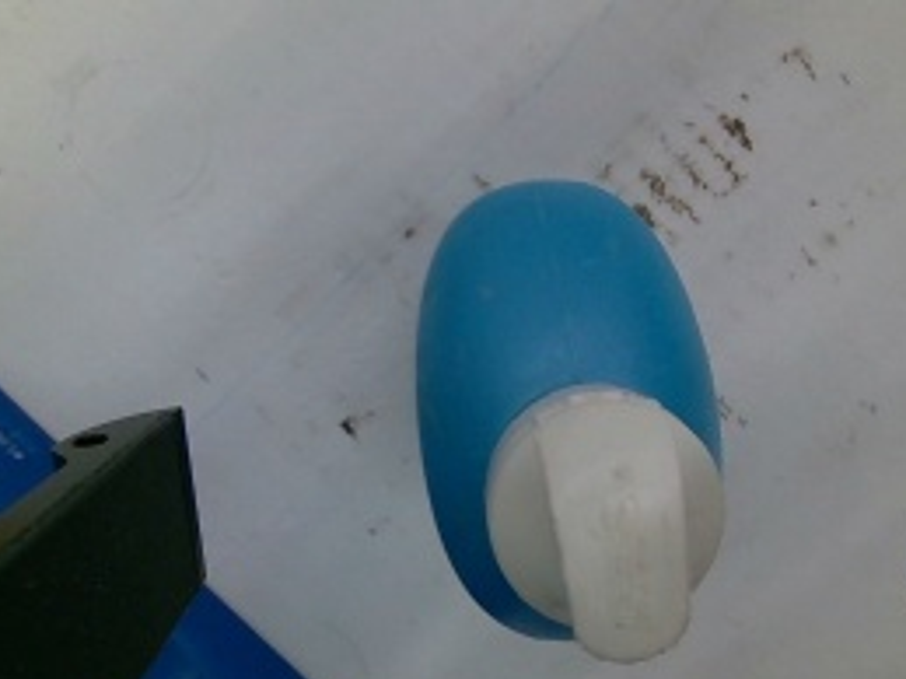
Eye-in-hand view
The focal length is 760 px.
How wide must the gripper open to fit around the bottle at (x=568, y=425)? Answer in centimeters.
4.8 centimeters.
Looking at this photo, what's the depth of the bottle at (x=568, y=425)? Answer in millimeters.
100 millimeters.
